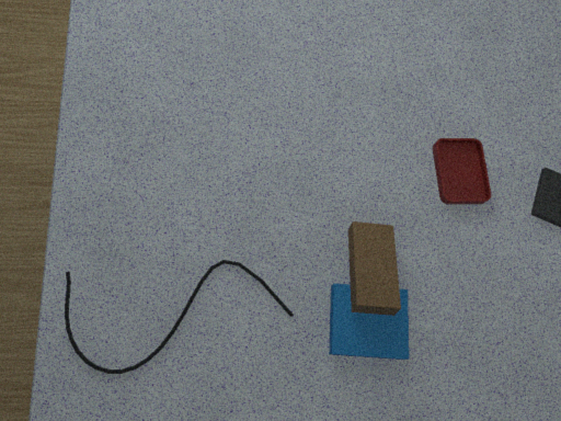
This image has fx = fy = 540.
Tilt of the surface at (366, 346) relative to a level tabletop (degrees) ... 0 deg
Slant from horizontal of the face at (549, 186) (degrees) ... 0 deg
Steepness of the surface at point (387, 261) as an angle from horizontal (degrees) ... 12 deg
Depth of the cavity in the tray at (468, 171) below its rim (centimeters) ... 0.8 centimeters
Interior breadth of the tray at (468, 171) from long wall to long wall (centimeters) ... 5.1 centimeters
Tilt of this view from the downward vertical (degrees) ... 20 deg
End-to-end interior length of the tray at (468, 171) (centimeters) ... 7.1 centimeters
